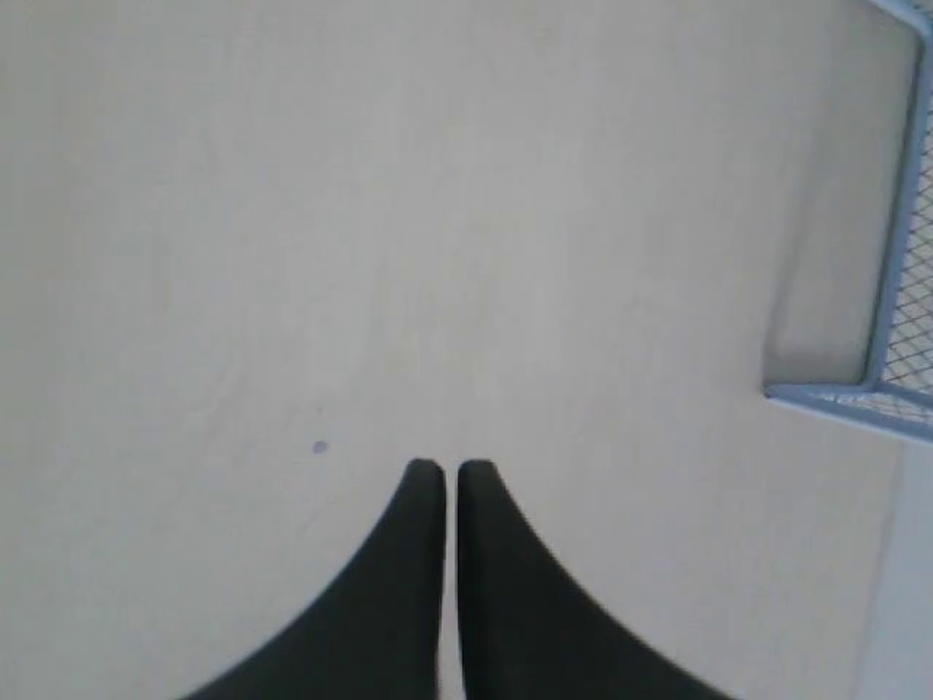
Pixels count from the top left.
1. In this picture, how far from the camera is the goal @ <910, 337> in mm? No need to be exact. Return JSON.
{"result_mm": 389}
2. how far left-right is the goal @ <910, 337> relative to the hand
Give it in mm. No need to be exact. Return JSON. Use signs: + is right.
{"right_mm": 243}
